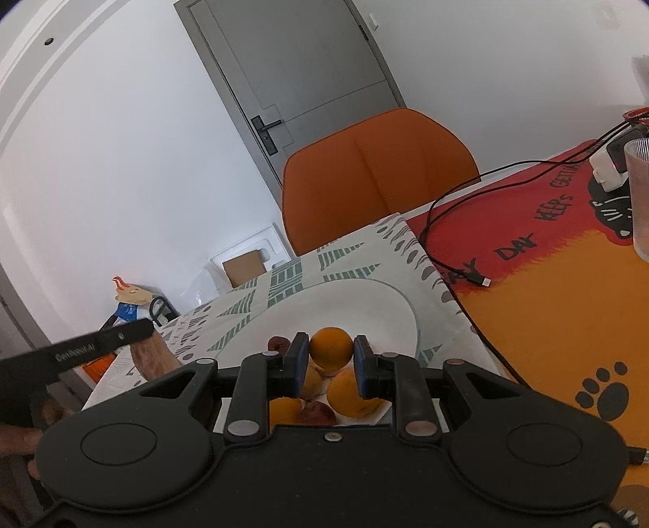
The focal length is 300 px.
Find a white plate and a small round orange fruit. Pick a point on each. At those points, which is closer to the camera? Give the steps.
White plate: pixel (370, 308), depth ≈ 26.3 cm
Small round orange fruit: pixel (329, 345), depth ≈ 12.2 cm
Compare the depths: 12.2 < 26.3
Closer to the camera: small round orange fruit
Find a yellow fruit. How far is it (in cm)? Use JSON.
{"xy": [284, 411], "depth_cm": 19.8}
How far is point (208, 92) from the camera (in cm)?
134.0
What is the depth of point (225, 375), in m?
0.088
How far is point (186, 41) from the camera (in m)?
1.179
